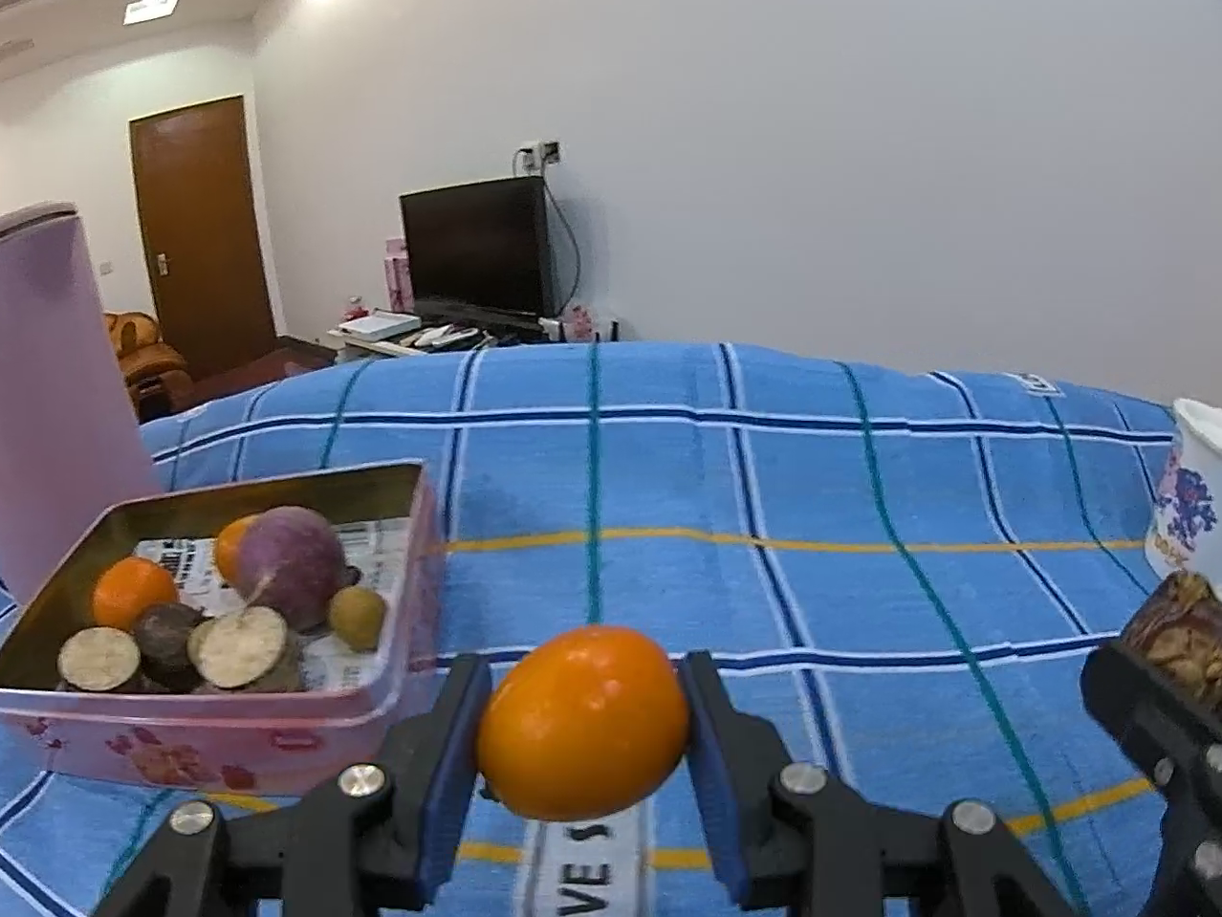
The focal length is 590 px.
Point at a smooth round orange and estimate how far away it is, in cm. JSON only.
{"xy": [585, 728], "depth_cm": 9.1}
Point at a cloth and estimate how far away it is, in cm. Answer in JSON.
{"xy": [898, 563], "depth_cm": 25.7}
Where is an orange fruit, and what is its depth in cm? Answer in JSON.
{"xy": [128, 585], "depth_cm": 21.2}
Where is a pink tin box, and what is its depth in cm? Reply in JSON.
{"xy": [276, 745], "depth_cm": 15.3}
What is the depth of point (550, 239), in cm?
170.0
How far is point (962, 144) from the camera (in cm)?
81.1
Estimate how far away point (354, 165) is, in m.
2.330
